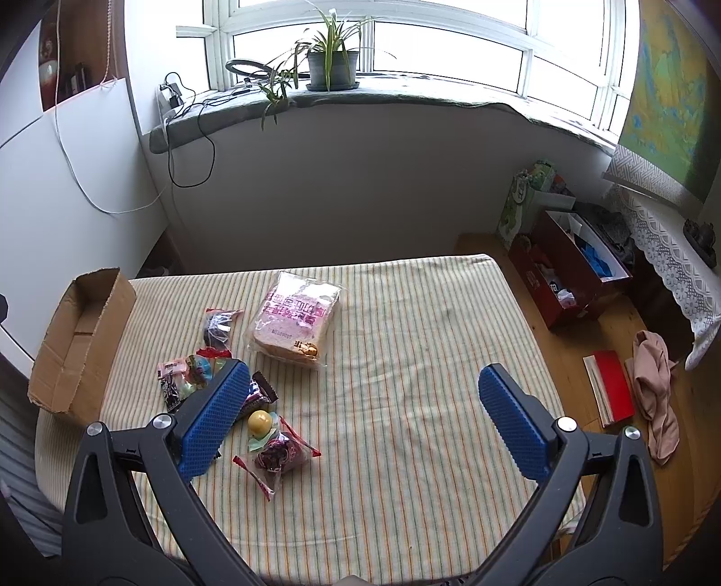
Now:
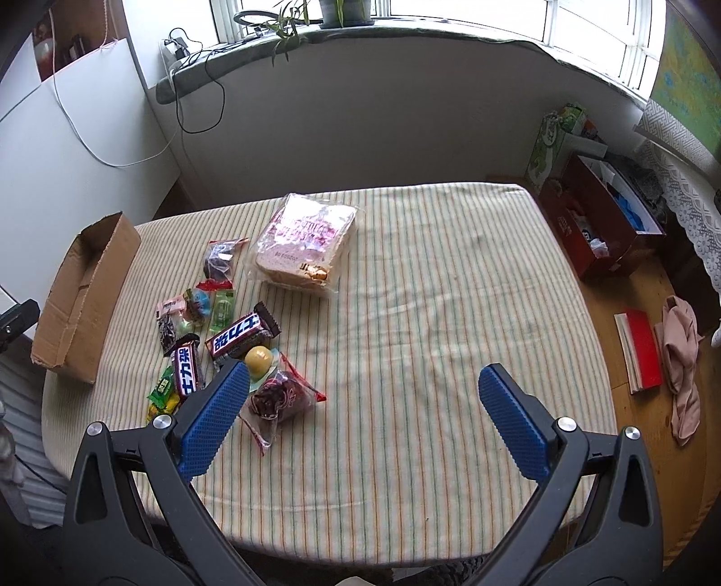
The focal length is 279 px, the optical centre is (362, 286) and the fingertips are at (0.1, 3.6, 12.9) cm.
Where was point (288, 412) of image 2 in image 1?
[289, 466]
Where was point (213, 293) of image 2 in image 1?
[214, 360]
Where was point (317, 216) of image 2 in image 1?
[306, 295]
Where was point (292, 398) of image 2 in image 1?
[292, 454]
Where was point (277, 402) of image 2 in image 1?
[281, 458]
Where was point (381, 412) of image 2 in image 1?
[366, 463]
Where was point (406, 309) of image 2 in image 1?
[384, 378]
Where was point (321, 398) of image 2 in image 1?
[317, 453]
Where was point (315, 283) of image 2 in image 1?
[307, 358]
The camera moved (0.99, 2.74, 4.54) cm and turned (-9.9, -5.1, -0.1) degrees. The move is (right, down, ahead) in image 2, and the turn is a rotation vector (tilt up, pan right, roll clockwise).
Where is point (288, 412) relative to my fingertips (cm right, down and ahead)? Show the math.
In image 1: (289, 466)
Lens distortion: too large to triangulate
Estimated depth: about 19.1 cm
Right of the camera: about -5.6 cm
Down from the camera: about 9.6 cm
From the fingertips = (right, down, depth) - fingertips = (-5.6, 9.6, 19.1) - (0.1, 3.6, 12.9) = (-5.7, 6.0, 6.2) cm
If I closed now, would that point be between the fingertips? no
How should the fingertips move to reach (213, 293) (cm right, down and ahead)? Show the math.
In image 1: (214, 360)
Lens distortion: too large to triangulate
Estimated depth: about 26.4 cm
Right of the camera: about -15.6 cm
Down from the camera: about 0.8 cm
From the fingertips = (right, down, depth) - fingertips = (-15.6, 0.8, 26.4) - (0.1, 3.6, 12.9) = (-15.7, -2.8, 13.5) cm
If I closed now, would that point be between the fingertips? no
